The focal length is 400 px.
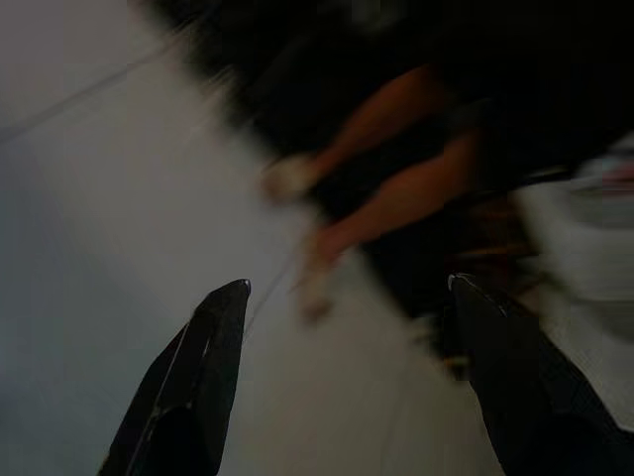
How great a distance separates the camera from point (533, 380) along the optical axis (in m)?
0.075

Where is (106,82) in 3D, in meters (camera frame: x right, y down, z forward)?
(-0.454, -0.324, 0.859)

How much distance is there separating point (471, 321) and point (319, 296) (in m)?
0.862

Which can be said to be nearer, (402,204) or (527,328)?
(527,328)

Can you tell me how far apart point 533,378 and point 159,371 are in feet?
0.231

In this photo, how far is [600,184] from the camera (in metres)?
0.851

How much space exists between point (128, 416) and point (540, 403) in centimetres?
7.3

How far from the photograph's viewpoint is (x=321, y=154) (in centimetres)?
100.8

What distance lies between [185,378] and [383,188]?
0.885 metres

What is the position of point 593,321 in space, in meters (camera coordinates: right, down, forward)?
(0.637, 0.203, 0.919)

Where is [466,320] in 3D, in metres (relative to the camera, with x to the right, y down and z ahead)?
(0.040, 0.023, 0.107)

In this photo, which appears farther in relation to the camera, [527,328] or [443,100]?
[443,100]

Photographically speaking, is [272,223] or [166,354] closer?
[166,354]

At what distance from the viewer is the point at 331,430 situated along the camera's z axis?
84.6 cm

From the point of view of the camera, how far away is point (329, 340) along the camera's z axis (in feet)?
3.041

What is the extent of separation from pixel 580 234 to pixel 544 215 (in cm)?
7.8

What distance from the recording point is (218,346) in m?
0.084

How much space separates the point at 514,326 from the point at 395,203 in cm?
85.2

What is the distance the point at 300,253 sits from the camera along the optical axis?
38.71 inches

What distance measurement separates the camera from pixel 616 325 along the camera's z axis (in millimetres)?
902

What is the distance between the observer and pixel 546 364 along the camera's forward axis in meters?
0.076
